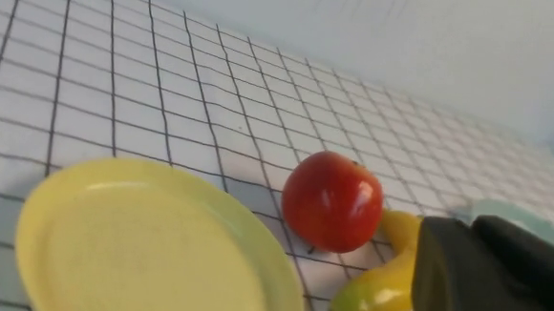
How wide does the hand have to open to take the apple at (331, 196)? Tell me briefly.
Just about 75 millimeters.

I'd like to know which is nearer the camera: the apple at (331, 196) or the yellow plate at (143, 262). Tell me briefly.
the yellow plate

